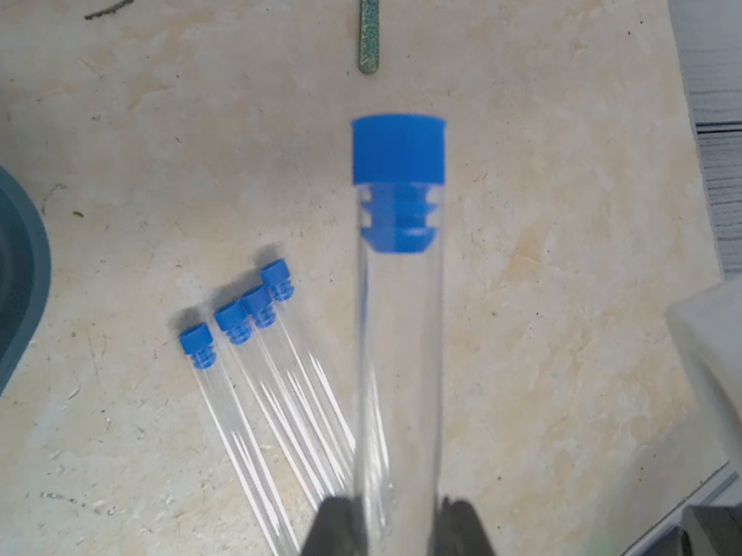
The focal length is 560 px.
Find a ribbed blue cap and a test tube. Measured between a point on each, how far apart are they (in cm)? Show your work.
Ribbed blue cap: pixel (234, 319), depth ≈ 31.0 cm
Test tube: pixel (397, 140), depth ≈ 8.1 cm
Difference in the image plane ≈ 10.8 cm
Depth difference = 31.0 − 8.1 = 22.9 cm
Total distance = √(difference in the image plane² + depth difference²) = √(10.8² + 22.9²) = 25.3 cm
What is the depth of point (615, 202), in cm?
49.6
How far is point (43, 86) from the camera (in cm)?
27.9
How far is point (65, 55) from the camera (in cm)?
28.5
